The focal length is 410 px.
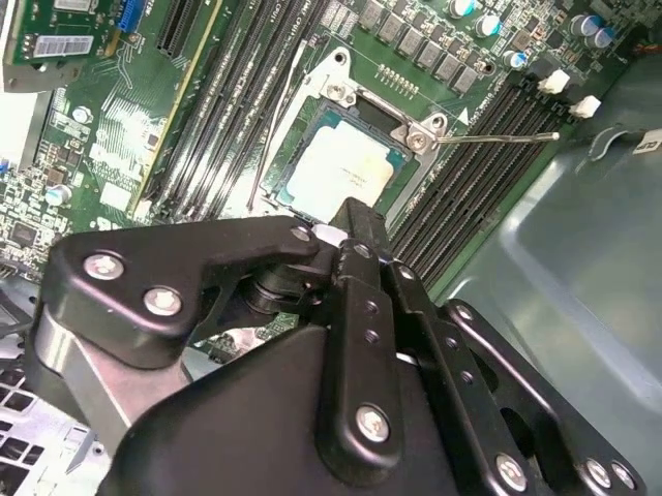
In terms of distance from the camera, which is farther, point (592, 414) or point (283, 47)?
point (283, 47)

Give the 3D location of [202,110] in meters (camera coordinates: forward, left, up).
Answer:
(0.193, 0.060, 0.064)

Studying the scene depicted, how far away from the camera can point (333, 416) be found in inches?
2.40

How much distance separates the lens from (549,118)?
0.654 ft

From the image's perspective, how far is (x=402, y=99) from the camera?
0.196m

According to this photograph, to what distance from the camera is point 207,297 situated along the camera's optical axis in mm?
97

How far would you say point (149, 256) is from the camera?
76mm

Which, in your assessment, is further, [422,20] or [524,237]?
[524,237]

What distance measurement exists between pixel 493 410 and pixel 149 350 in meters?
0.064

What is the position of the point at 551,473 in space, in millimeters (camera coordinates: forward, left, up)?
(86, -47, -49)

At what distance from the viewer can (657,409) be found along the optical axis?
12.1cm

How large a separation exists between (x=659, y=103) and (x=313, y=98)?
0.486 feet

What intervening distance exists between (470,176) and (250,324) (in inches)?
5.96

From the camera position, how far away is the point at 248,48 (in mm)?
182

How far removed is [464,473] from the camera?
67 millimetres

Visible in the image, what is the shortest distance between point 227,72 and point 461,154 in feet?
0.396

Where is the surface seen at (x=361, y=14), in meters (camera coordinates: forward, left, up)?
(0.178, -0.014, 0.101)

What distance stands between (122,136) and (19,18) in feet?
0.279

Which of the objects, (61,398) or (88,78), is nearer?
(61,398)

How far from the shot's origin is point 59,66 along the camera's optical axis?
15.0cm

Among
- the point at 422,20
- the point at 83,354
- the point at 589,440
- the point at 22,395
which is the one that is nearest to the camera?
the point at 83,354

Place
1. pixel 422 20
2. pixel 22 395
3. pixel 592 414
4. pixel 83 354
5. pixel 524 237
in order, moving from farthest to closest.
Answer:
pixel 22 395 > pixel 524 237 > pixel 422 20 > pixel 592 414 > pixel 83 354

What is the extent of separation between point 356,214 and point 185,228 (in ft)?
0.261
